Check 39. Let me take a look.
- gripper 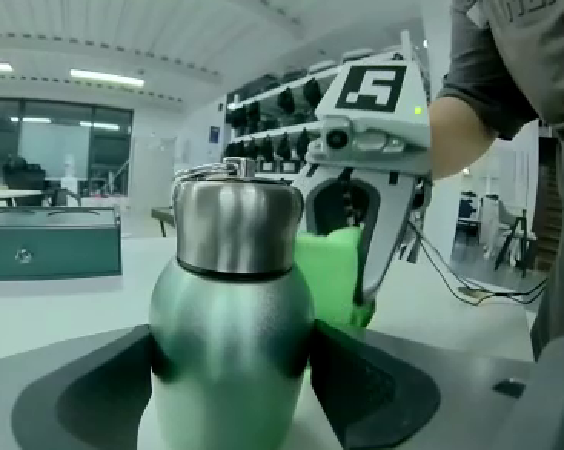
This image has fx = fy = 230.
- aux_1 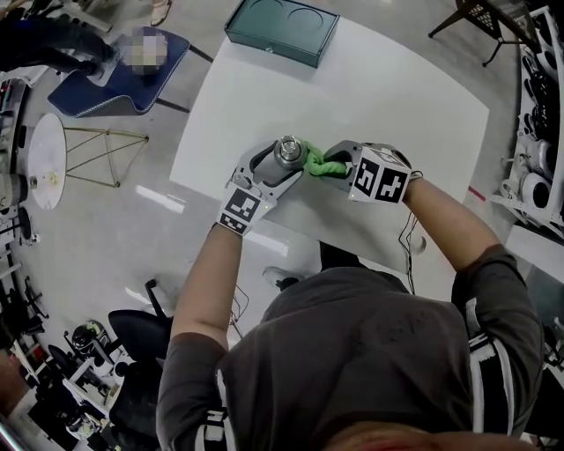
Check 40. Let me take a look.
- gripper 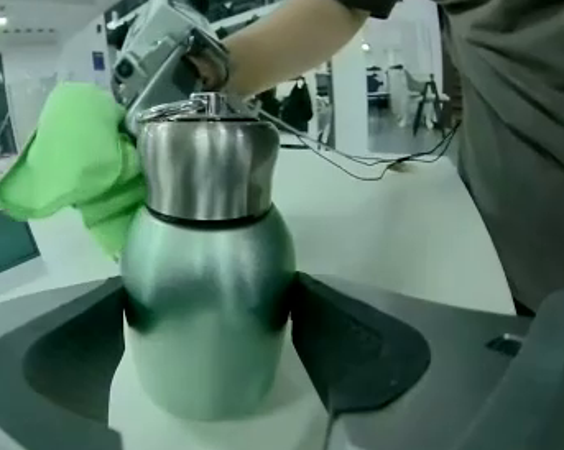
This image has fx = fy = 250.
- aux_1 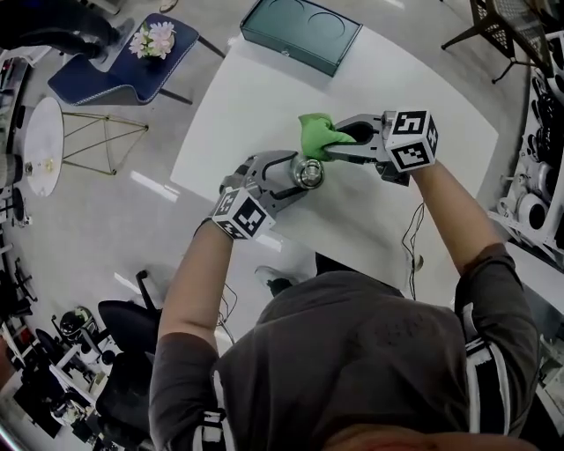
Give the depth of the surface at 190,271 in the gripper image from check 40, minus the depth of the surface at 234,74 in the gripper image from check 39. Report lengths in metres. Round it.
-3.28
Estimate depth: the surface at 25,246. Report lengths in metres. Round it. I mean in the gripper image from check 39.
0.17
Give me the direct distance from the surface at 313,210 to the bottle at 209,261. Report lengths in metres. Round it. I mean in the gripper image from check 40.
0.25
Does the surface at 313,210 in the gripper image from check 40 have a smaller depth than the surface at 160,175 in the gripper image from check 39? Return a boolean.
True
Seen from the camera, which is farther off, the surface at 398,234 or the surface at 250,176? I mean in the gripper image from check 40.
surface at 398,234
